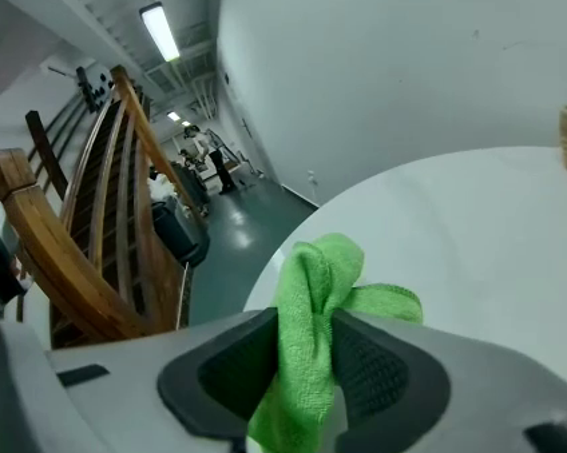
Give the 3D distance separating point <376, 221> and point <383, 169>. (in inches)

23.9

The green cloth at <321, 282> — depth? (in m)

0.111

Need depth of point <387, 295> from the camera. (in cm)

11.2

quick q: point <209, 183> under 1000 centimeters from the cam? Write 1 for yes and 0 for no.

1

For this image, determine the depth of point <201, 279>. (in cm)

179.5

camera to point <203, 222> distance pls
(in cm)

261.3

